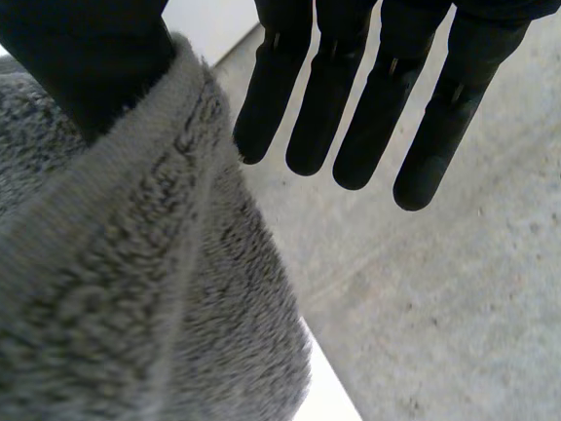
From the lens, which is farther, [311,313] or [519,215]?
[311,313]

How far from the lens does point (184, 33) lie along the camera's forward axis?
809mm

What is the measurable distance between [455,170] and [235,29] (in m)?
0.565

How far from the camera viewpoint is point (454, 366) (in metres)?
0.512

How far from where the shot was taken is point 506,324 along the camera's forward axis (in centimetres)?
49.7

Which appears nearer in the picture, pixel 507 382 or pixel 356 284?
pixel 507 382

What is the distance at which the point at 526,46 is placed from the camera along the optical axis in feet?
1.908

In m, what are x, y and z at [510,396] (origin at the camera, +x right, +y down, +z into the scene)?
(0.292, 0.236, 0.474)

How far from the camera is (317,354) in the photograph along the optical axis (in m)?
0.571

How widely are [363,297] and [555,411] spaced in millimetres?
271

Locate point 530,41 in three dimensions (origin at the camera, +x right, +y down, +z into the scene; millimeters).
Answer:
(385, -261, 581)

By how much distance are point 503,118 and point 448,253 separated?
0.729 ft

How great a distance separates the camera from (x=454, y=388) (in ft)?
1.658

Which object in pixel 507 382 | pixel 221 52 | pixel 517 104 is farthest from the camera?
pixel 221 52

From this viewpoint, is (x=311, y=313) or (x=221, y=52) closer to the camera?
(x=311, y=313)

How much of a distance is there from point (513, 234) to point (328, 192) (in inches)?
11.43

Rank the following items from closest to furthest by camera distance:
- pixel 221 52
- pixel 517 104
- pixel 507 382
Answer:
pixel 507 382, pixel 517 104, pixel 221 52

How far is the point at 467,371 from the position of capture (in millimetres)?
503

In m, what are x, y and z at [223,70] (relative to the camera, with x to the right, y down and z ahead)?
(-0.130, -0.320, 0.882)

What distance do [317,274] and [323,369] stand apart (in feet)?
0.504

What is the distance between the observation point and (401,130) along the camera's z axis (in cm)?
64.1

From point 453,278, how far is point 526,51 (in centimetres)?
36.8

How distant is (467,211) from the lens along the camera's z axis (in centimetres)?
55.8
